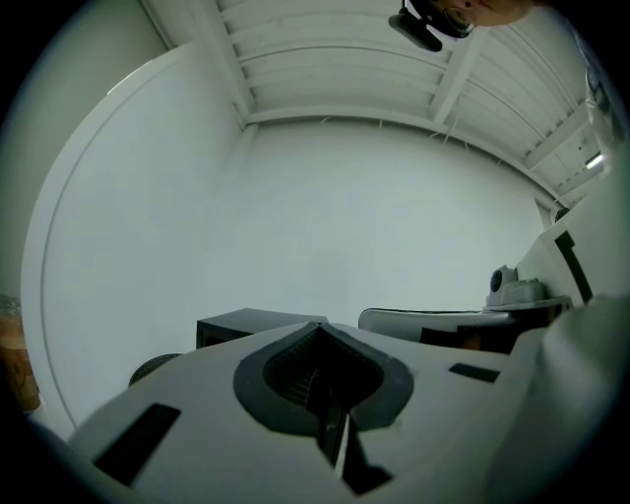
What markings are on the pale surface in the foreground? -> It has dark, roughly rectangular strips on it.
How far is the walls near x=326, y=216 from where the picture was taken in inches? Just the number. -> 38.7
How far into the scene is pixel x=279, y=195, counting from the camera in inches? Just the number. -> 40.6
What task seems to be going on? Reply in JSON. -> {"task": "unclear", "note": "no object is clearly being handled"}
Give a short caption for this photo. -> Fisheye view of a white-walled room
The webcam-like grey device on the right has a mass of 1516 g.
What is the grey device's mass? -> The grey device has a mass of 1516 g.
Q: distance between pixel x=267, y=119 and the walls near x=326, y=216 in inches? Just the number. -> 50.3
